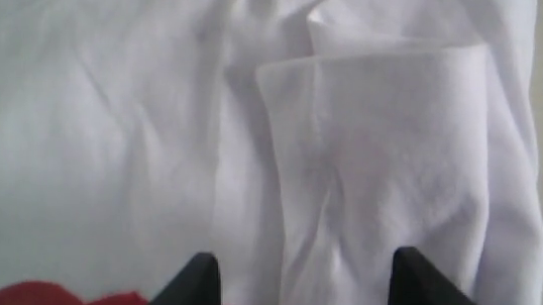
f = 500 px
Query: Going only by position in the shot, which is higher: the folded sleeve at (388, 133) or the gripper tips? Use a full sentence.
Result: The folded sleeve at (388, 133) is higher in the shot.
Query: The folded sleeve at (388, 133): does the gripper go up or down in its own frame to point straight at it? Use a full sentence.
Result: In the end effector's frame, the vertical direction toward the folded sleeve at (388, 133) is up.
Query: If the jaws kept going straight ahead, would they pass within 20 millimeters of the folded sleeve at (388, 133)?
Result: No.
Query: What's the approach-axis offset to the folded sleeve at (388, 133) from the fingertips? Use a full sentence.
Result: The fingertips would draw level with the folded sleeve at (388, 133) after a forward move of 1.6 inches.
